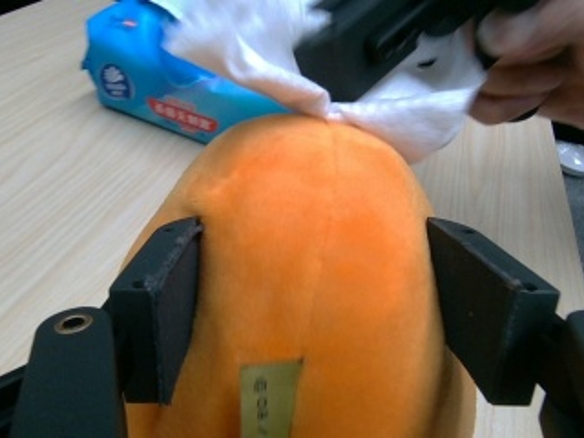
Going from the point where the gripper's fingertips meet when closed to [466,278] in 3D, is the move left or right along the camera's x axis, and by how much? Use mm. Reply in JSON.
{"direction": "right", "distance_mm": 30}

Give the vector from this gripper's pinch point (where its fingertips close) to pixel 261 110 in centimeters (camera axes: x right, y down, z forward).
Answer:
(-2.5, -7.8, 14.2)

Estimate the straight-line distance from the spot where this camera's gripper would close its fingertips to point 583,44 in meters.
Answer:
0.137

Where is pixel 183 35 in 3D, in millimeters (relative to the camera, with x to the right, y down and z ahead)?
(-28, -46, 99)

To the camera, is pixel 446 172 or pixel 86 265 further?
pixel 446 172

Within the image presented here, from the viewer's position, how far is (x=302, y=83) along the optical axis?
10.3cm

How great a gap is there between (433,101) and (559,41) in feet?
0.210

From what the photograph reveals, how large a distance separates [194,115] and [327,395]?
0.796 ft

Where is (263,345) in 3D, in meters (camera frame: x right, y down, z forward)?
(-0.006, 0.027, 0.083)

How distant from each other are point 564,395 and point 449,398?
24 mm

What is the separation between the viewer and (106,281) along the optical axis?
21.0 cm

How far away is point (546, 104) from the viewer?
0.198 m

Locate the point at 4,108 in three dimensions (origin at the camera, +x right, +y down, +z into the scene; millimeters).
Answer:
(-235, -90, 313)

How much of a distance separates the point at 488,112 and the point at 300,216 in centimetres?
15.1

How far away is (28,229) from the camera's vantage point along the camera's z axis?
0.230 metres

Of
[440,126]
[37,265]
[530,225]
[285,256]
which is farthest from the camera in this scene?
[530,225]

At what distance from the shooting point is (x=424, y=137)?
0.122 metres

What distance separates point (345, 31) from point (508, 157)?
0.278 meters

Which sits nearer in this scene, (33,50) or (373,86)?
(373,86)

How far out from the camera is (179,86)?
0.886ft

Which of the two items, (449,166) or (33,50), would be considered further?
(33,50)

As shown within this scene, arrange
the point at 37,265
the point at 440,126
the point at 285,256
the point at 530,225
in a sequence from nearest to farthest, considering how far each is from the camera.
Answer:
1. the point at 285,256
2. the point at 440,126
3. the point at 37,265
4. the point at 530,225

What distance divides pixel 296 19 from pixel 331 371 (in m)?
0.088

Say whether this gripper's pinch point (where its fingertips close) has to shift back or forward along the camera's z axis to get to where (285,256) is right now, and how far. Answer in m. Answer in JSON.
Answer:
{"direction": "back", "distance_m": 0.033}

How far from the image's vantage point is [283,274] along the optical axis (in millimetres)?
81

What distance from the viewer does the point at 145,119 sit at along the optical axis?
1.008 feet

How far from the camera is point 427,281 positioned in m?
0.087
